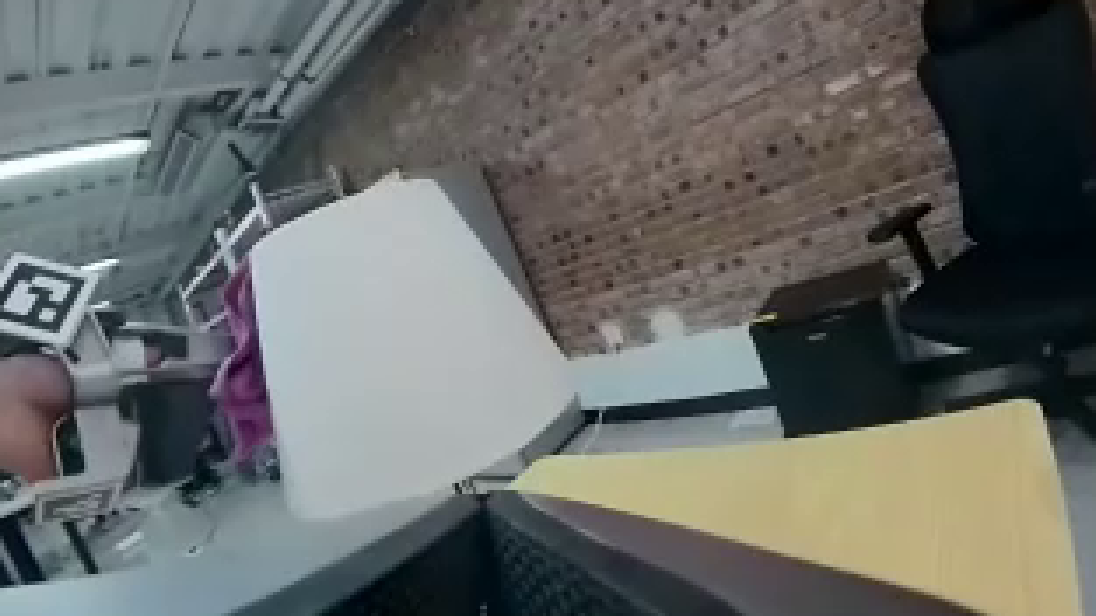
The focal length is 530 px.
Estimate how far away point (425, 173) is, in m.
2.380
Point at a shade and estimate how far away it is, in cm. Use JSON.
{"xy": [411, 362], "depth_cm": 27.6}
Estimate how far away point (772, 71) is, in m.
1.679
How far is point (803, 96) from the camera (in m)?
1.630
